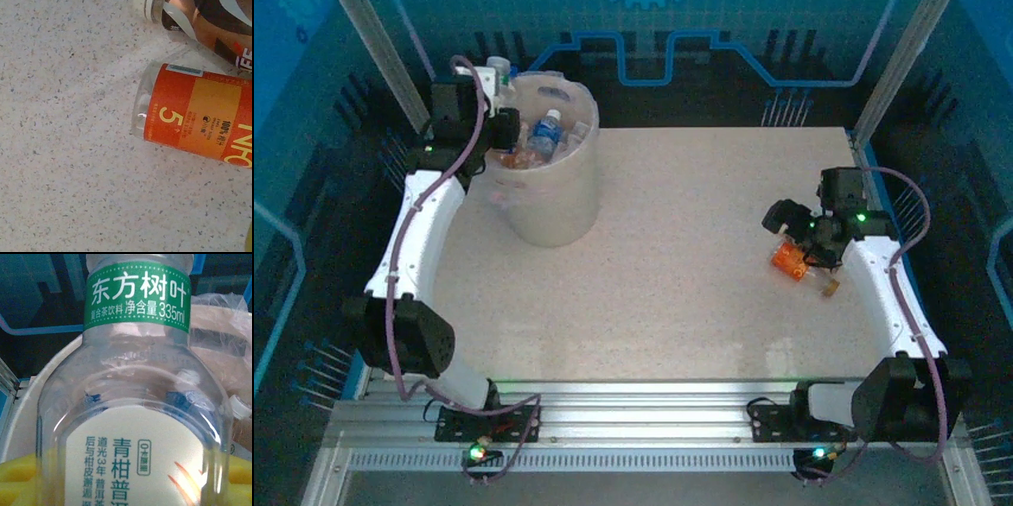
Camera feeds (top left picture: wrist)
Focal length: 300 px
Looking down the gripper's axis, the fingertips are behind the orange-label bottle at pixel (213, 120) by 10cm.
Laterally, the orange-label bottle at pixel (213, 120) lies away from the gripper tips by 7cm to the right.
